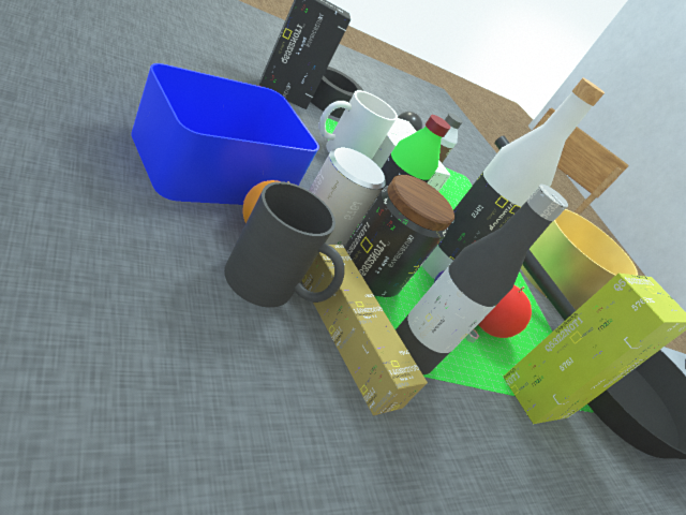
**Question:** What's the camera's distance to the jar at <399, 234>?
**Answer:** 564 millimetres.

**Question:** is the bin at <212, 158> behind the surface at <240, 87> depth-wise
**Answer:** No.

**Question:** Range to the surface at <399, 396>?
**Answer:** 478 millimetres.

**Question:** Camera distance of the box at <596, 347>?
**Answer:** 540 millimetres.

